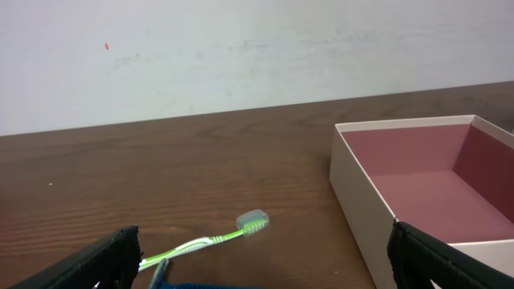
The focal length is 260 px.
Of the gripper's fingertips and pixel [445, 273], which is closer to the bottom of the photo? pixel [445, 273]
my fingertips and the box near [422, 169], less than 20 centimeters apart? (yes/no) no
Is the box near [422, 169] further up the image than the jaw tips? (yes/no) yes
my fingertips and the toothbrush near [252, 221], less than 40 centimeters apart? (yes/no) yes
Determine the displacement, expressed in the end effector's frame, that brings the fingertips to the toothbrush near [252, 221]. 0.8 centimeters to the left, 15.0 centimeters down, 17.3 centimeters forward
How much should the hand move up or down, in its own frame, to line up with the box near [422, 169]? 13.2 centimeters down
